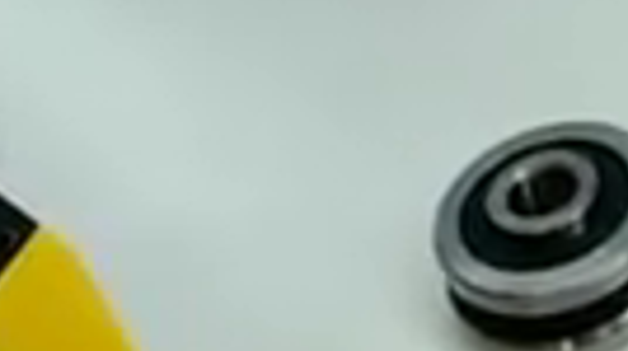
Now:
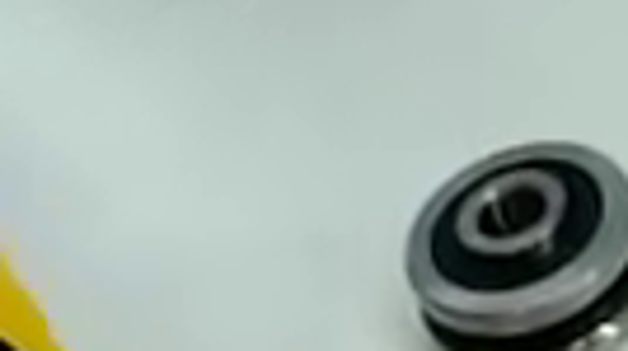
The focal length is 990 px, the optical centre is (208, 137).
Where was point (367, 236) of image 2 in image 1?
[390, 215]
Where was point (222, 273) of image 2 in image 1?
[243, 249]
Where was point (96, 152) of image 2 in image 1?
[114, 125]
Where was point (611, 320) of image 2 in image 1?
out of view
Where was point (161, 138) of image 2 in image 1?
[181, 112]
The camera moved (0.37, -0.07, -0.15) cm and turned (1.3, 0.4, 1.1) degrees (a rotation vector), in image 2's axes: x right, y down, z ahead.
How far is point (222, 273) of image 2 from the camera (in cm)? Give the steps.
Same point in image 1: (243, 249)
Lens distortion: small
Without the rotation = (243, 249) rotated by (-1.3, -0.4, -1.1) degrees = (239, 271)
Shift in x = 239 - 222 = 17 px
Pixels from centre = 239 - 208 = 31 px
Depth = (focal length · move right - pixels from centre · move ahead) / shift = (990 · 0.37 - 31 · (-0.15)) / 17 = (366.3 - (-4.65)) / 17 = 370.95 / 17 = 21.8 cm
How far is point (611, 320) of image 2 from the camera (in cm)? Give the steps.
Same point in image 1: out of view, so can't triangulate
Estimated depth ≈ 14.9 cm
